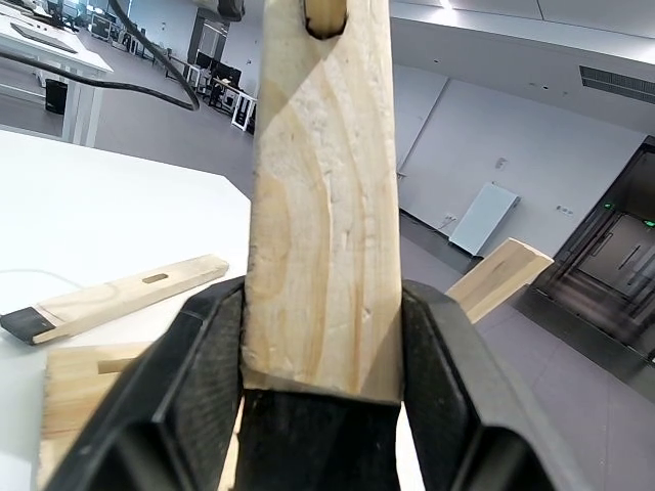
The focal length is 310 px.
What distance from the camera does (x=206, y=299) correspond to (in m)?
0.07

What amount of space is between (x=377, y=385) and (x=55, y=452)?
0.21 m

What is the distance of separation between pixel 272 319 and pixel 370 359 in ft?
0.09

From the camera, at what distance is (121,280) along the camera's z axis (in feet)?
1.07

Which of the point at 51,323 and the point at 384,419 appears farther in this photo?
the point at 51,323

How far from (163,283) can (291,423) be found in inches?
12.78

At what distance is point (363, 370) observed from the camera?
2.95 inches

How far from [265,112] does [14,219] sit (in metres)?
0.44

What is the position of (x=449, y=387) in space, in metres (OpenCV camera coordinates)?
(0.022, 0.022, 0.056)

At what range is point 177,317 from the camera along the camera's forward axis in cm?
6.6

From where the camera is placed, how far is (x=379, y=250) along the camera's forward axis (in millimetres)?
79

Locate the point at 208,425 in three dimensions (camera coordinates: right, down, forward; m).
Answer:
(-0.024, 0.032, 0.062)

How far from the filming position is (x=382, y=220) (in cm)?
8.0

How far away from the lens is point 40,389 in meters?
0.22

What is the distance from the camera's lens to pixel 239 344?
0.253ft

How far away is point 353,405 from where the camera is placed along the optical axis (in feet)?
0.24

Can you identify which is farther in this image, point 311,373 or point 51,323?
point 51,323

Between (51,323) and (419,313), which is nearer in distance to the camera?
(419,313)

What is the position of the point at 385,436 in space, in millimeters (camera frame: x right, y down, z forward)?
(14, 41, 74)

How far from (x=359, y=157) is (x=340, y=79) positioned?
21 mm

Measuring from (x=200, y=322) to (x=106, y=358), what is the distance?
23.4cm
